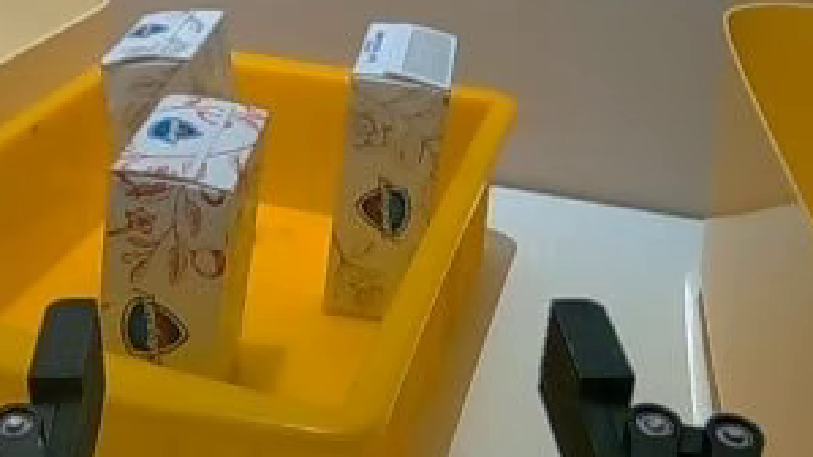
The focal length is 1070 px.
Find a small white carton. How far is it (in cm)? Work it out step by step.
Location: (403, 77)
Opposite edges: (370, 317), (409, 26)
Span in pixels = √((409 − 370)² + (317 − 26)²) = 294 px
True span ≈ 11.1 cm
Depth = focal length × true span / span in pixels = 1070 × 11.1 / 294 = 40.4 cm
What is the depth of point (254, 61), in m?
0.483
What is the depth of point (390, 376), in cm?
26.2
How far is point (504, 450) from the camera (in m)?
0.349
